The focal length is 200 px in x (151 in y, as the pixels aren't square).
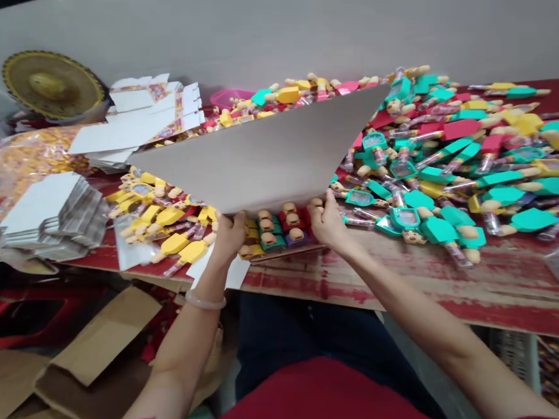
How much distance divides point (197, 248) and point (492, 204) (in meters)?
0.714

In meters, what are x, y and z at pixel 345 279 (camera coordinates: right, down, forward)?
(0.150, 0.214, 0.481)

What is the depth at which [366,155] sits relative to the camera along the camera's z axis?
557 millimetres

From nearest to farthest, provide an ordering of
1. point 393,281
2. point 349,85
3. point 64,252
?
point 393,281, point 64,252, point 349,85

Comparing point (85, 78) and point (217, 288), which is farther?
point (85, 78)

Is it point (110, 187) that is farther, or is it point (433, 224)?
point (110, 187)

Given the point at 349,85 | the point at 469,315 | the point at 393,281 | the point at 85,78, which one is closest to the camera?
the point at 393,281

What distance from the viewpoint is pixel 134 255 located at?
55.0cm

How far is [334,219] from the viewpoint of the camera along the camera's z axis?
0.360 metres

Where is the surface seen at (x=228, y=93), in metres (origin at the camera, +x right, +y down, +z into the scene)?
(-0.263, -0.783, 0.976)

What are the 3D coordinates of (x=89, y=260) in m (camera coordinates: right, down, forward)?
(-0.585, 0.208, 0.585)

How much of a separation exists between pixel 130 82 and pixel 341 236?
121.4 cm

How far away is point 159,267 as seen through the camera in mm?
535

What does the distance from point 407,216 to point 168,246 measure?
63.4 centimetres

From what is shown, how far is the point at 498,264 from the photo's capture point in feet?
1.589

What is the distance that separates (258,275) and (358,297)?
232 mm

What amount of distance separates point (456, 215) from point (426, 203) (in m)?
0.073

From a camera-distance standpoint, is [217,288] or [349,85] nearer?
[217,288]

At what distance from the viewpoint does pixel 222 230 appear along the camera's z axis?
0.353 meters

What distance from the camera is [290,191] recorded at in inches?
14.07

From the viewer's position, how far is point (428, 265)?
1.610 feet

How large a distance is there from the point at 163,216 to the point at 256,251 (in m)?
0.333

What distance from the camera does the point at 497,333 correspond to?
89.2 centimetres
